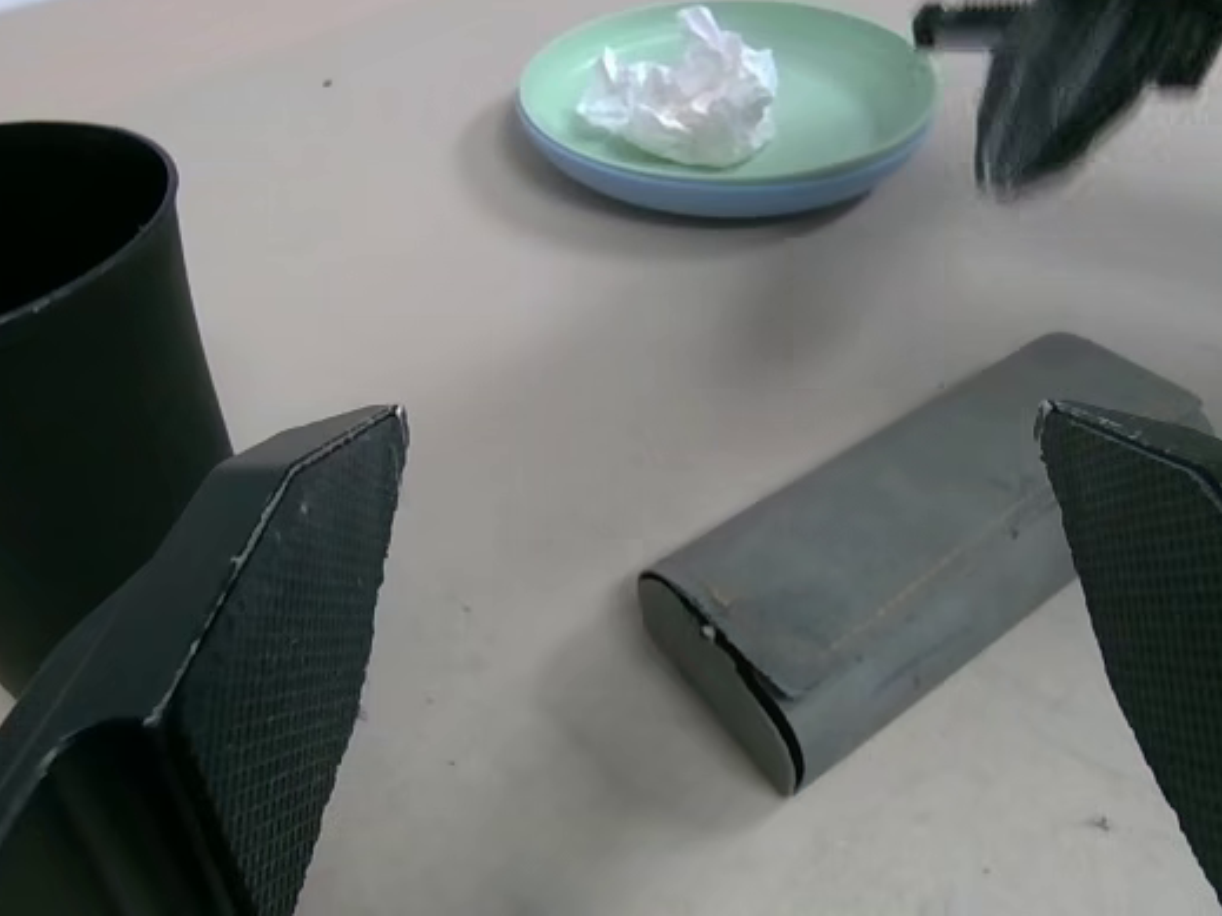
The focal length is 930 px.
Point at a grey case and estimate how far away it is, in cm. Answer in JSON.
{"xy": [813, 615], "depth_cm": 20.1}
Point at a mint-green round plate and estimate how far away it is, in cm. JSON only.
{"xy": [855, 102], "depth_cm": 43.7}
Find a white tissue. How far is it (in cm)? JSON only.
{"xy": [702, 109], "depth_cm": 40.1}
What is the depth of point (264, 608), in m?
0.067
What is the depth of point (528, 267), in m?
0.358
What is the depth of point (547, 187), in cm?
40.3
